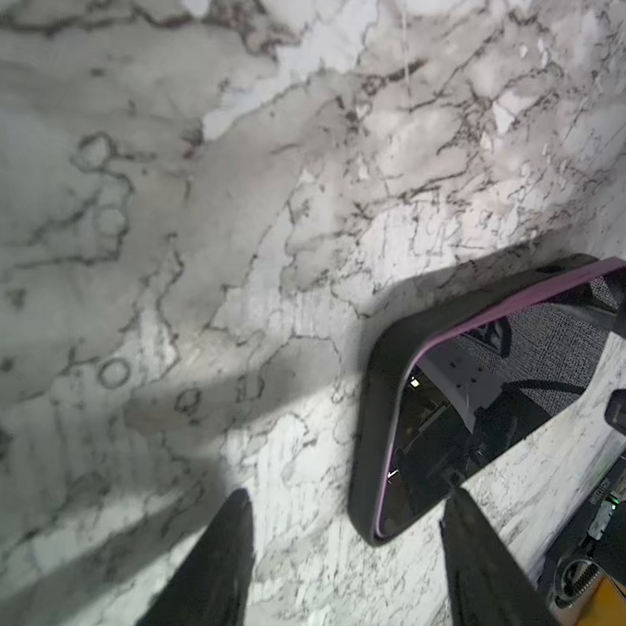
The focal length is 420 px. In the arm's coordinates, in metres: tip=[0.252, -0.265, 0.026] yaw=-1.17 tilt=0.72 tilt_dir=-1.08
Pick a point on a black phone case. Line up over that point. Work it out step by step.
Black phone case: pixel (372, 409)
Where the gripper would land: (286, 460)
Gap right in the picture ~ 0.026 m
Gap up in the picture ~ 0.003 m
Picture right, in the arm's axes = (cos(yaw), sin(yaw)) = (cos(-1.17), sin(-1.17)) = (0.390, -0.921)
Picture up, in the arm's axes = (-sin(yaw), cos(yaw)) = (0.921, 0.390)
Move = gap right * picture right + gap up * picture up = 0.026 * (0.390, -0.921) + 0.003 * (0.921, 0.390) = (0.013, -0.023) m
Goal = tip + move = (0.252, -0.265) + (0.013, -0.023) = (0.265, -0.288) m
Length of the move = sqrt(0.013**2 + (-0.023)**2) = 0.026 m
Lined up already (within 0.02 m)? 0.026 >= 0.02, so no
